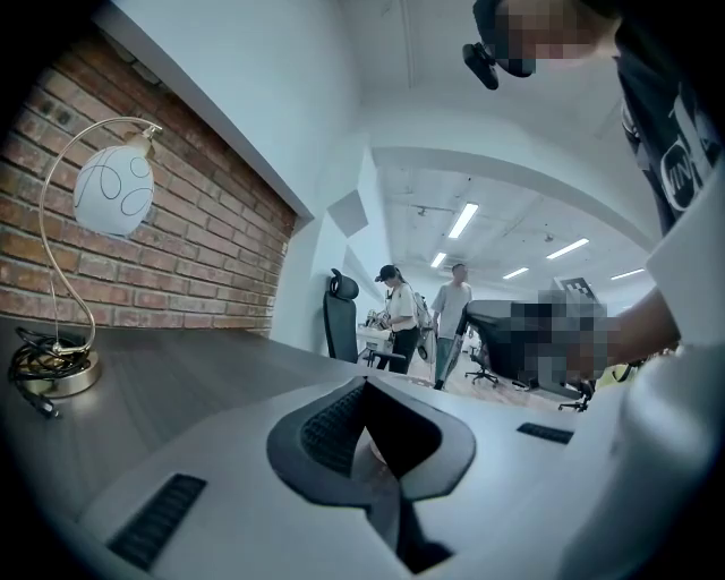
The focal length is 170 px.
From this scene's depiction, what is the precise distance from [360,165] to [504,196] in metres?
2.853

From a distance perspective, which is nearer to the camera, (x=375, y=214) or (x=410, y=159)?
(x=410, y=159)

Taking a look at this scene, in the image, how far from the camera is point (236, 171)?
52.1cm

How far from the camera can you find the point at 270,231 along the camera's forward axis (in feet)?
2.599

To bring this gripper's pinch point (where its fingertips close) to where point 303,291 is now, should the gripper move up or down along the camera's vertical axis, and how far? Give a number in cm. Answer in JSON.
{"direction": "up", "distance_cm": 4.3}

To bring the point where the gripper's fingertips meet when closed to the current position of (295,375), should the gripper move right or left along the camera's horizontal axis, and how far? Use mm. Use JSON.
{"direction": "left", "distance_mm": 176}

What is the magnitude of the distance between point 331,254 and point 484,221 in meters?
3.538

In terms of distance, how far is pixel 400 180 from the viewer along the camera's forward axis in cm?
249.7

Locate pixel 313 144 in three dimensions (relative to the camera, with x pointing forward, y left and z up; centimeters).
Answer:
(76.2, 27.3, 80.8)

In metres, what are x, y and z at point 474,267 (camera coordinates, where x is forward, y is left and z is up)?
(5.083, -3.705, 0.728)

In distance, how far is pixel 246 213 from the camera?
630mm

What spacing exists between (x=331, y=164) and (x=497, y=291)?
6131mm

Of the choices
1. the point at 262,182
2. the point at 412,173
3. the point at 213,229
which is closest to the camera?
the point at 213,229

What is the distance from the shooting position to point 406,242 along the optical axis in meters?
4.659

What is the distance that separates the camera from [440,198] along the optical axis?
2728 mm

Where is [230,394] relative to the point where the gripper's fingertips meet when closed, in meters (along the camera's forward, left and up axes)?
(0.116, 0.237, -0.130)

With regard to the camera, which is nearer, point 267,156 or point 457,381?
point 267,156

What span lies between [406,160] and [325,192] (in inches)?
30.04

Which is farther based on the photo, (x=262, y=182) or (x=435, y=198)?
(x=435, y=198)

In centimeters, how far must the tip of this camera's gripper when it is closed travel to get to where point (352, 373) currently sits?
42.1

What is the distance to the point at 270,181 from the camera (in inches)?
25.14

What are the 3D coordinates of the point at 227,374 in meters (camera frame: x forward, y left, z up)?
(0.285, 0.286, -0.180)

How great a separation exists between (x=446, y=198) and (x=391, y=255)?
251.0cm

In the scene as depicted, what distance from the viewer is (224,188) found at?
0.500m

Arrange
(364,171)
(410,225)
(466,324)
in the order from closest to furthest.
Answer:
(466,324) → (364,171) → (410,225)

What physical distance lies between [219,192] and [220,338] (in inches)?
21.24

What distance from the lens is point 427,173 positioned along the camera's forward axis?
2252 millimetres
